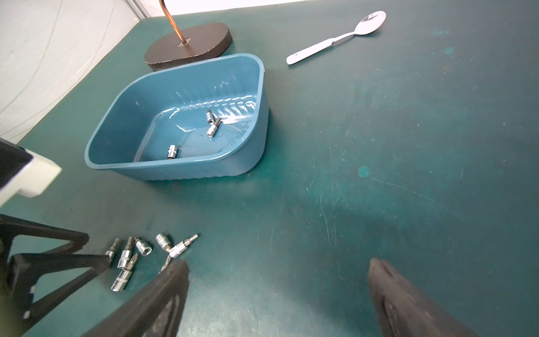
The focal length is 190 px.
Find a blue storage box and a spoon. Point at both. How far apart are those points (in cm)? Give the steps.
Blue storage box: pixel (154, 117), depth ≈ 34.8 cm
Spoon: pixel (373, 21), depth ≈ 34.0 cm
Difference in the image plane ≈ 43.0 cm
Depth difference = 34.8 - 34.0 = 0.8 cm
Distance = sqrt(difference in the image plane^2 + depth difference^2) = sqrt(43.0^2 + 0.8^2) = 43.0 cm
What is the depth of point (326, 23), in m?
0.394
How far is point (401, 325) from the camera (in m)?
0.076
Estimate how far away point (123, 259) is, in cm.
23.4
